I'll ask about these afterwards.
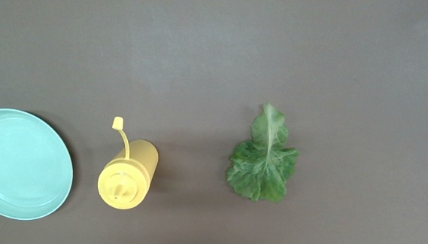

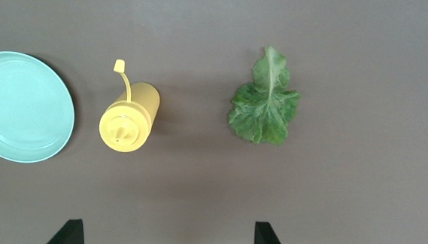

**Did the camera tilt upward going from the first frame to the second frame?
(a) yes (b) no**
(b) no

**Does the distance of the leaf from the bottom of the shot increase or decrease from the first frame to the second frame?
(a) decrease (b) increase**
(b) increase

